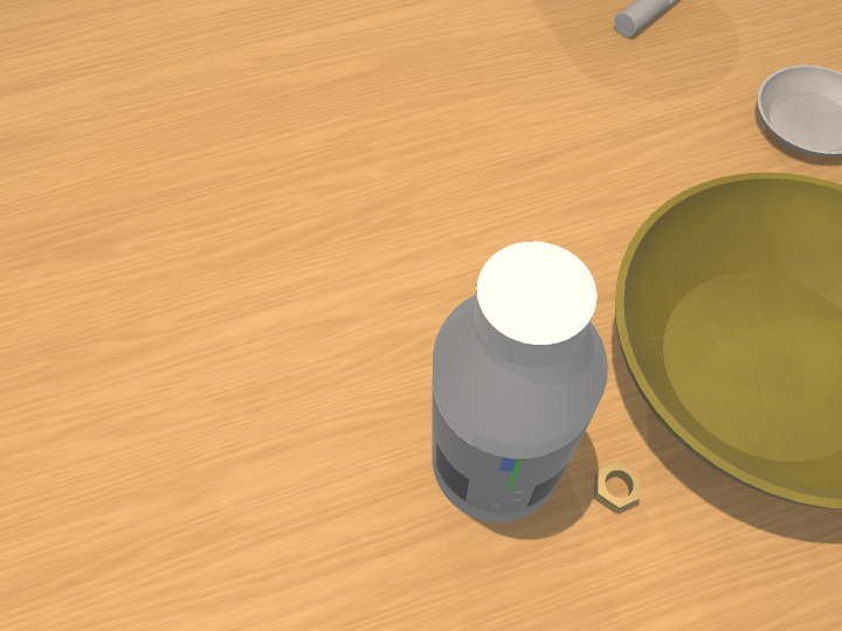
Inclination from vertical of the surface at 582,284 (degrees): 90
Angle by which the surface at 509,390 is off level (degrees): 64
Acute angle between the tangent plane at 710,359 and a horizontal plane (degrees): 0
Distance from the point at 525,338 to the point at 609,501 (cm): 13.4
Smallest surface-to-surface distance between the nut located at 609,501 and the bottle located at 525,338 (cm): 1.4
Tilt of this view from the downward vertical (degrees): 29
